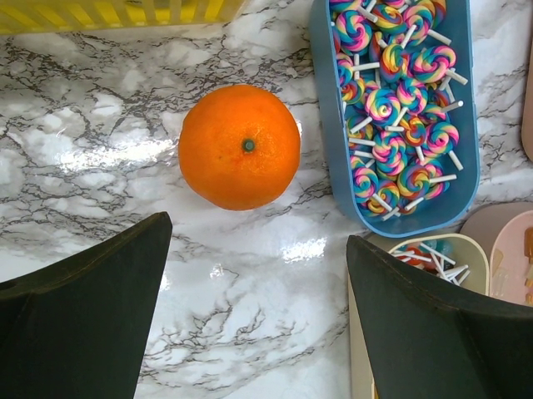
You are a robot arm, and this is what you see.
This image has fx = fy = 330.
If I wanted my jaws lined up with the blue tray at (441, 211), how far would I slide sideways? Approximately 139 millimetres right.
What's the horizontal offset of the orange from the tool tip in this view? Probably 9 millimetres left.
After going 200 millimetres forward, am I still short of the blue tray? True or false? false
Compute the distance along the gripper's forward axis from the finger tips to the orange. The orange: 55 millimetres.
